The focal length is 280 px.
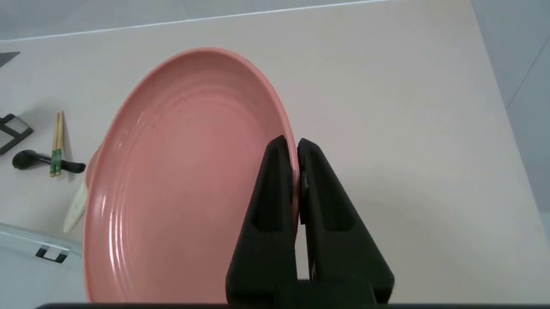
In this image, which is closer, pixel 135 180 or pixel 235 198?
pixel 235 198

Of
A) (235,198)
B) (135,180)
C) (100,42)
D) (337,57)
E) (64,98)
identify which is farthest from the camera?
(100,42)

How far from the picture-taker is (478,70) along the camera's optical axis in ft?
1.254

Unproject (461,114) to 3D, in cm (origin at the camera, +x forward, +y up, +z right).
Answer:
(34.4, 5.0, 23.7)

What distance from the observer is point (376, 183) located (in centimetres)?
31.4

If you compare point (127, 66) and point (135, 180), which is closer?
point (135, 180)

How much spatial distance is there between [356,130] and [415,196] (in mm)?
114

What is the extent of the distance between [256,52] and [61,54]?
63.5 cm

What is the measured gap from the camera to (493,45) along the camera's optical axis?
0.585m

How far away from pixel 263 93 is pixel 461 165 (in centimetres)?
27.8

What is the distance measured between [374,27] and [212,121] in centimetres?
46.5

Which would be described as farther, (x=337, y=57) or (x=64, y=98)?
(x=64, y=98)

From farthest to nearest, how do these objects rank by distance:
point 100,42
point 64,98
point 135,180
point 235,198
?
point 100,42
point 64,98
point 135,180
point 235,198

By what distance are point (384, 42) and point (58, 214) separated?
577mm

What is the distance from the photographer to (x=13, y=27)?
968 millimetres

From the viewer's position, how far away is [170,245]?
0.523ft

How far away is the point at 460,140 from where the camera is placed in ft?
1.054

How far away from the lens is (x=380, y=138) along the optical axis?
351mm

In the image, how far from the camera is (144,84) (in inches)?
6.59

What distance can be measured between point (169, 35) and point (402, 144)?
0.616 meters

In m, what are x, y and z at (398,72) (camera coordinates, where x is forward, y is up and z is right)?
(0.419, 0.124, 0.192)

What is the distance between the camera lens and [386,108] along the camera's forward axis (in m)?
0.379

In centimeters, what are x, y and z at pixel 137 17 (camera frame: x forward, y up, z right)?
(78.4, 38.7, -37.4)
